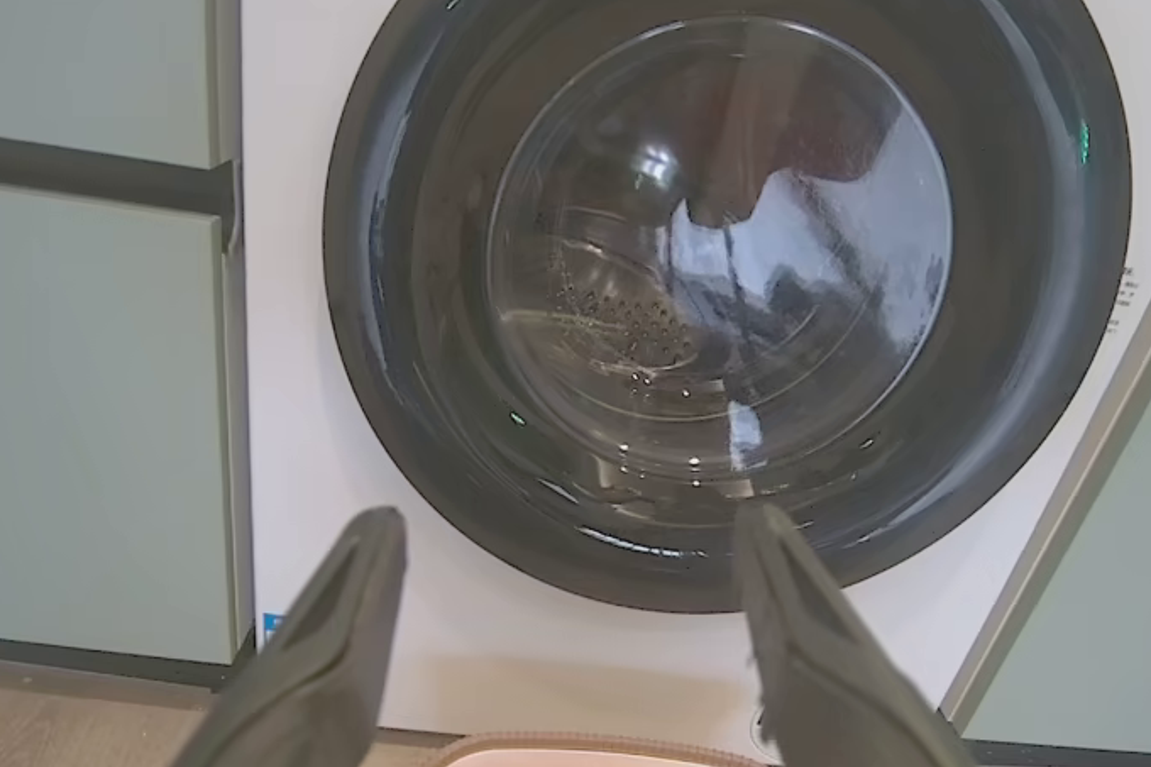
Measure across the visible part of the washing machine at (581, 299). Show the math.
Real span ≈ 59.1 cm
Opposite edges: (246, 299), (1146, 299)
Span in the image = 1146 - 246 = 900 px
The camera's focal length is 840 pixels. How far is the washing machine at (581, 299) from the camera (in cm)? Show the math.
Depth = focal length * real span / span in the image = 840 * 59.1 / 900 = 55.2 cm
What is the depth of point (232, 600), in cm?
66.5
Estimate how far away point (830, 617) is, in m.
0.085
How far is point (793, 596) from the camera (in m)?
0.088
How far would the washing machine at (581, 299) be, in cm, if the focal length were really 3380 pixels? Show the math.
Depth = focal length * real span / span in the image = 3380 * 59.1 / 900 = 222.0 cm
